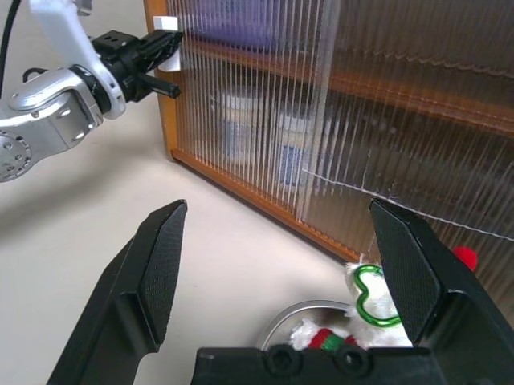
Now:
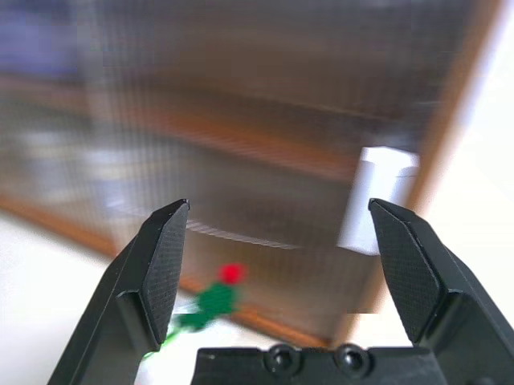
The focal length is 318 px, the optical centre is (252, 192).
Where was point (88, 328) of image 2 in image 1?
on the gripper
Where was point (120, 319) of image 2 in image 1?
on the gripper
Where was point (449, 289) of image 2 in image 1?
on the gripper
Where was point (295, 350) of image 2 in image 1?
on the gripper
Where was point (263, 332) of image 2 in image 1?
hidden
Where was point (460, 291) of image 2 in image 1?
on the gripper
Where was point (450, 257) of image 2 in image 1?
on the gripper
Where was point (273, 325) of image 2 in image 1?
hidden
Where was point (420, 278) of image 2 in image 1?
on the gripper
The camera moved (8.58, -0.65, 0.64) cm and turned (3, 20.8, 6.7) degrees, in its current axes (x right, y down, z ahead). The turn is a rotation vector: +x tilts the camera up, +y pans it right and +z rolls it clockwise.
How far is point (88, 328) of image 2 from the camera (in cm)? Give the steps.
Match in image 1: it moves with the camera, so can't triangulate
Depth by eye ≈ 6.2 cm
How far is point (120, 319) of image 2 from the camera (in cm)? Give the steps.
Match in image 1: it moves with the camera, so can't triangulate
Depth by eye ≈ 6.7 cm
